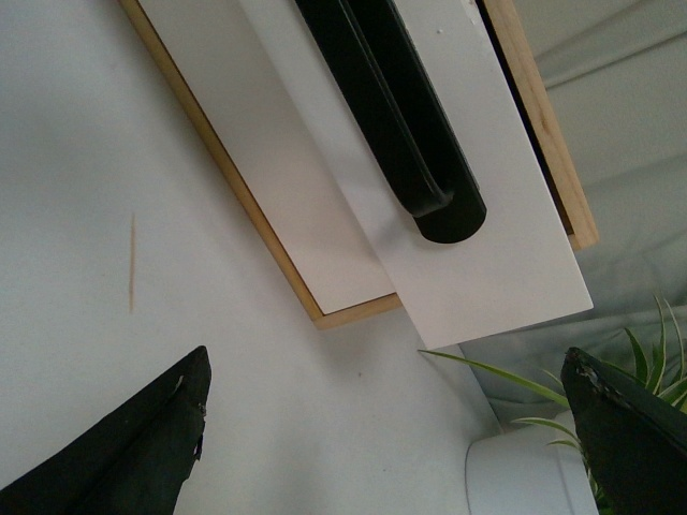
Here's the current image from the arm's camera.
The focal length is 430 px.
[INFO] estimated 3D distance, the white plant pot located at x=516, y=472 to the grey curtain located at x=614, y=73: 0.423 metres
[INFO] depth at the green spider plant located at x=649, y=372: 0.479 metres
